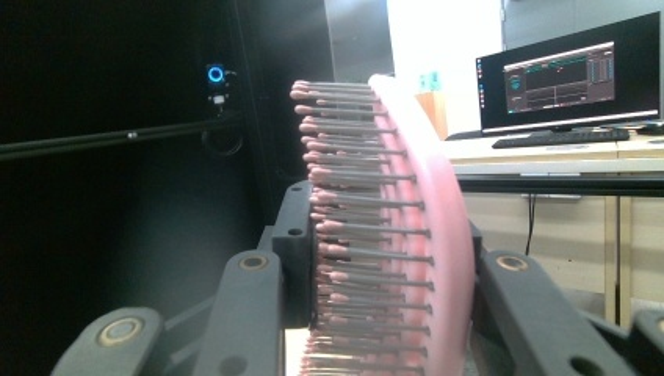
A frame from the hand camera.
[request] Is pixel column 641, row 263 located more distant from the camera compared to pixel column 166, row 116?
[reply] No
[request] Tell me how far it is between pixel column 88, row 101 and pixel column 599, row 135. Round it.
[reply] 1.73 meters
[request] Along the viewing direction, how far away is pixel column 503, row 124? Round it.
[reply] 1.52 meters
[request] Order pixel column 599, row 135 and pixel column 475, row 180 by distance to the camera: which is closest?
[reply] Pixel column 475, row 180
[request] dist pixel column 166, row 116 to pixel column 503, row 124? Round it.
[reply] 1.42 meters
